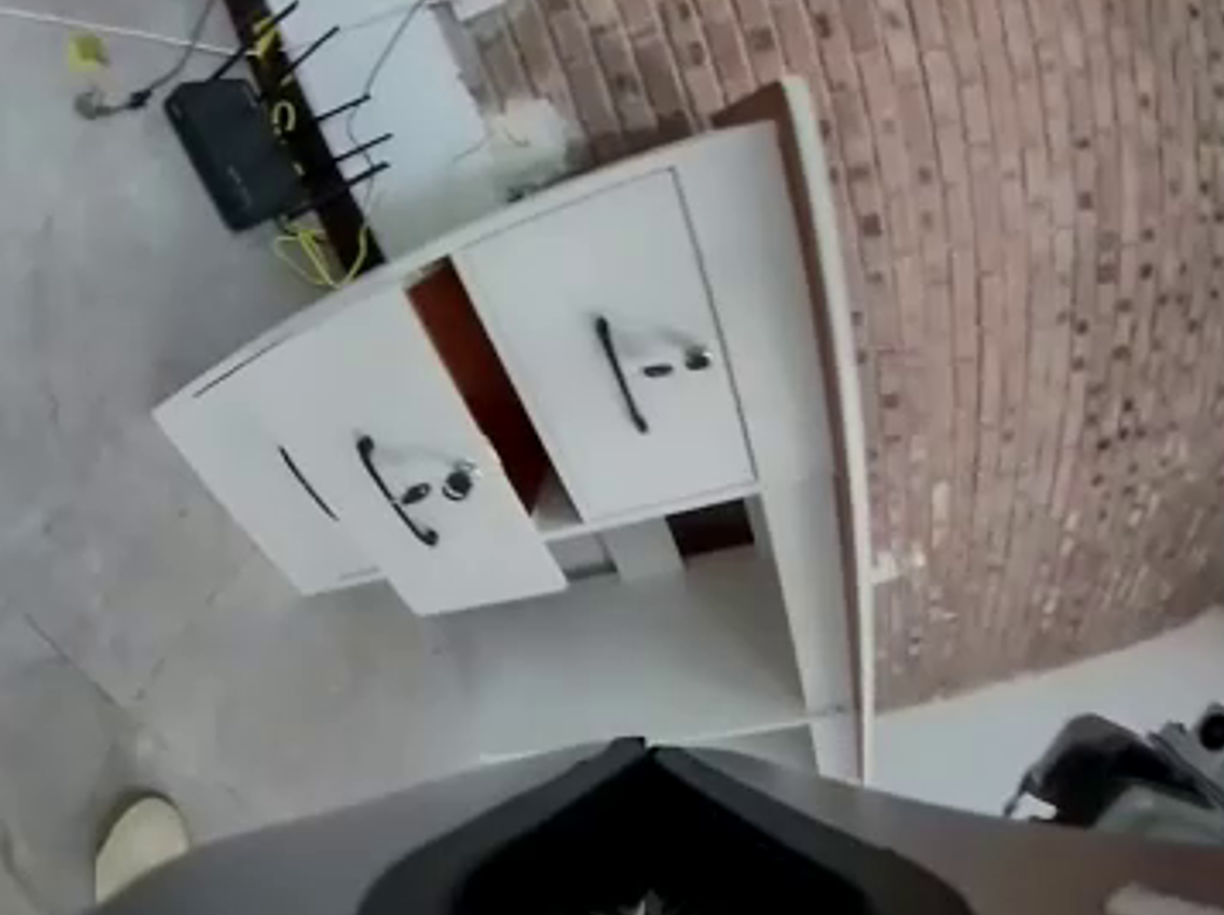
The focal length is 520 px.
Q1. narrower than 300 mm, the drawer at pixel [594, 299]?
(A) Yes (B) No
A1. (A)

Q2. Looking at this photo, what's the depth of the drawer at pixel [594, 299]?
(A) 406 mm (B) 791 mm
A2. (A)

